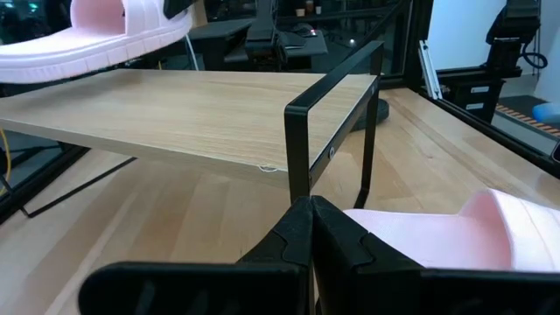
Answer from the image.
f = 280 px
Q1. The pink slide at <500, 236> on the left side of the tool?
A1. no

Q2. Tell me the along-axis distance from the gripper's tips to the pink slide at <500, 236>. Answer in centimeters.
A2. 8.7 centimeters or so.

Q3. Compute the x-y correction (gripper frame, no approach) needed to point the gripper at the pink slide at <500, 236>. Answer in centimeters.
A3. The gripper should go 15.8 centimeters right and 7.3 centimeters down.

